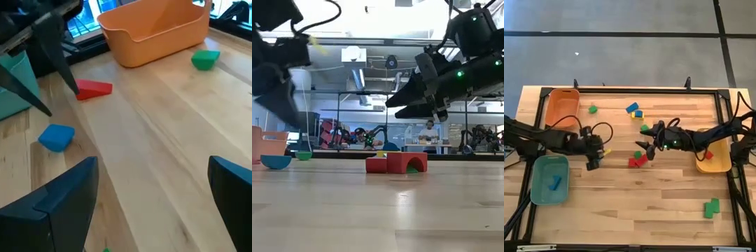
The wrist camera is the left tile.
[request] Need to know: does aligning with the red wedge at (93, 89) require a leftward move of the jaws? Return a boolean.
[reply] true
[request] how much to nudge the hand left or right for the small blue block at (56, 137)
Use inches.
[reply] left by 4.3in
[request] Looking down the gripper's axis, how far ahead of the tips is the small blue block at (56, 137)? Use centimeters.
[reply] roughly 16.7cm
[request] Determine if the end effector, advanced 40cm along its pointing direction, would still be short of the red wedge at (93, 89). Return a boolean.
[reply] false
